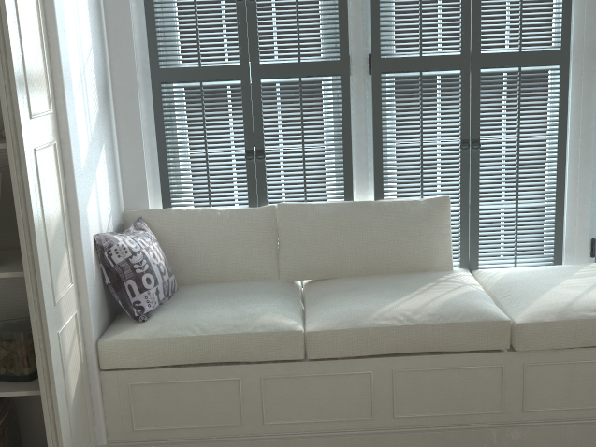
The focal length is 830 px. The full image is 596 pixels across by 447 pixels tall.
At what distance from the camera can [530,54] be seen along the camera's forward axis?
3.64m

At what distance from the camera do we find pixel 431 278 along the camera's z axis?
11.7ft

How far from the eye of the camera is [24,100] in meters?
2.55

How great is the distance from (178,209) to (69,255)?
859 millimetres

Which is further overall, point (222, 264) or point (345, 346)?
point (222, 264)

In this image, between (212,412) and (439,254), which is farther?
(439,254)

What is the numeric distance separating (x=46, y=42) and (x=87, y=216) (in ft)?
2.10

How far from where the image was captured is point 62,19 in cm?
291

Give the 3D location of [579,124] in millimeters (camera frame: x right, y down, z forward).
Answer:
(1268, -443, 3759)

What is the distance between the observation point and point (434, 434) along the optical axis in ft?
10.4

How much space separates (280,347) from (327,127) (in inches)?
42.6

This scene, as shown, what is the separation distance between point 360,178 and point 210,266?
792 millimetres

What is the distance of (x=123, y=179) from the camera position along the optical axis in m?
3.75

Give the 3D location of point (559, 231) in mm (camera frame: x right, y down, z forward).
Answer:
(1195, 37, 3796)

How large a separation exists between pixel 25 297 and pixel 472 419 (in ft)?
5.72

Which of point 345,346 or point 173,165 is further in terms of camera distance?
point 173,165

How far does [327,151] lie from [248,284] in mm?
724

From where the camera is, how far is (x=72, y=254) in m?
2.98

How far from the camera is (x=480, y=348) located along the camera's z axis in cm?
311

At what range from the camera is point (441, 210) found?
3683 mm

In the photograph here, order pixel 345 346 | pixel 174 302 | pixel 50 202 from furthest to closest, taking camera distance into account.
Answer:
1. pixel 174 302
2. pixel 345 346
3. pixel 50 202

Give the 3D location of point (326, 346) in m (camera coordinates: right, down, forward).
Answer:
(0.11, 0.46, 3.09)

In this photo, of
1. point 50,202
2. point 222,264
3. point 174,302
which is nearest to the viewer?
point 50,202
